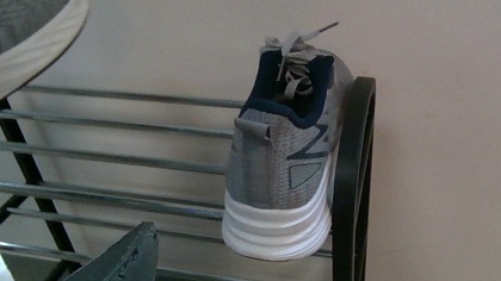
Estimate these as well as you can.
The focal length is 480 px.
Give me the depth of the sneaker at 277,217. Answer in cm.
31.9 centimetres from the camera.
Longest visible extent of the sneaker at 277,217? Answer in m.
Roughly 0.182 metres at its longest.
